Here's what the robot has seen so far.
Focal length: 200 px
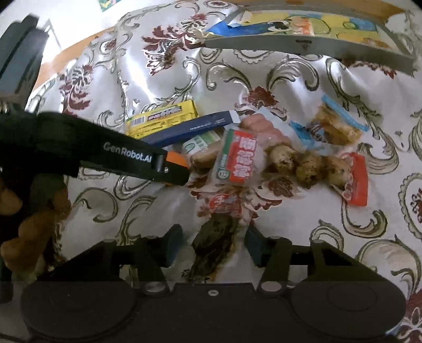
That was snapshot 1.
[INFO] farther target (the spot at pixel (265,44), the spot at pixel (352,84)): the spot at pixel (265,44)
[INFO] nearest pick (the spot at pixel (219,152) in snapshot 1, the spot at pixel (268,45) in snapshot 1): the spot at pixel (219,152) in snapshot 1
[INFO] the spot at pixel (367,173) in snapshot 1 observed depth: 5.8 in
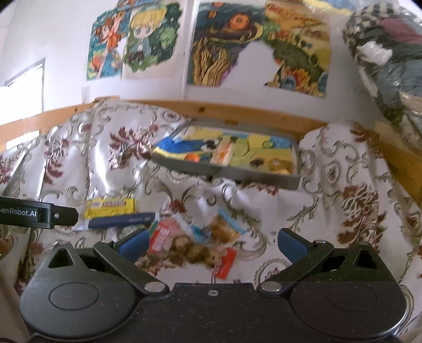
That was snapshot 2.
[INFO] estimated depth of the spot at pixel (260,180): 15.9 in
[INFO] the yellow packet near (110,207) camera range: 14.1 in
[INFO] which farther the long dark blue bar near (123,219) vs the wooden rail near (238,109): the wooden rail
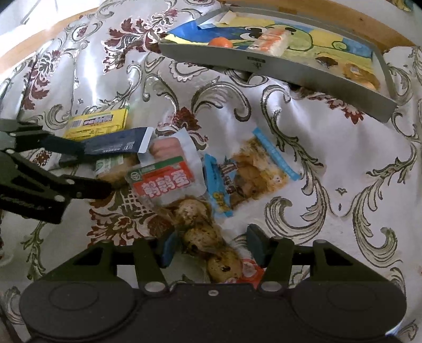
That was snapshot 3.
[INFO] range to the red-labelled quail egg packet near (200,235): 5.5 in
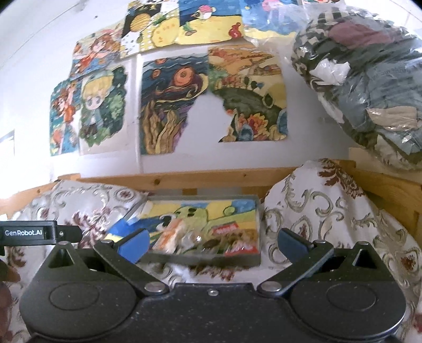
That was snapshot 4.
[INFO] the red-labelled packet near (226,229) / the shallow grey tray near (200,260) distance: 4.4 in
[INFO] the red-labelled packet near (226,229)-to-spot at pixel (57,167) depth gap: 13.0 in
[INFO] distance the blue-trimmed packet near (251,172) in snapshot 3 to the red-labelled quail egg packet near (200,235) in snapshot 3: 3.3 in
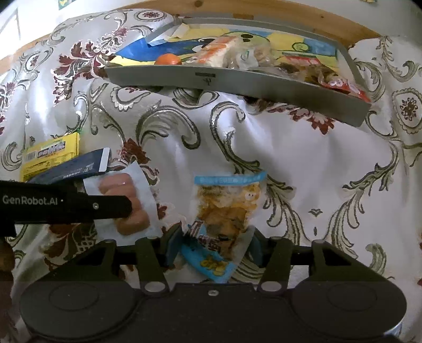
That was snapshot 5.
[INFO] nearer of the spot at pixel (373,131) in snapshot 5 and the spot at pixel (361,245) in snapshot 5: the spot at pixel (361,245) in snapshot 5
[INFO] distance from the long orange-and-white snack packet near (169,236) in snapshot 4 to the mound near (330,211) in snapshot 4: 13.0 in
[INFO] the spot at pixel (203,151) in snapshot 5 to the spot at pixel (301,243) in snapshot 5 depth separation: 1.4 in
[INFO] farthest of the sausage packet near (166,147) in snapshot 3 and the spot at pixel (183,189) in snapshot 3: the sausage packet near (166,147) in snapshot 3
